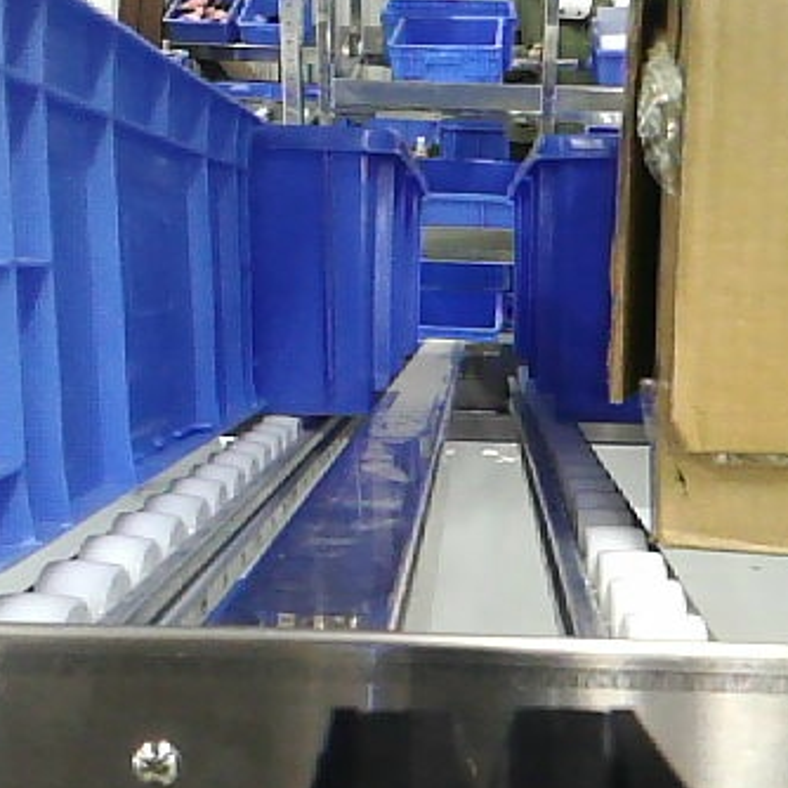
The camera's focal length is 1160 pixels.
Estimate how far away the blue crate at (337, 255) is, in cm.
69.6
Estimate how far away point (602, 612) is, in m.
0.36
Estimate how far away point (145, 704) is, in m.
0.23
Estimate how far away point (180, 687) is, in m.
0.23
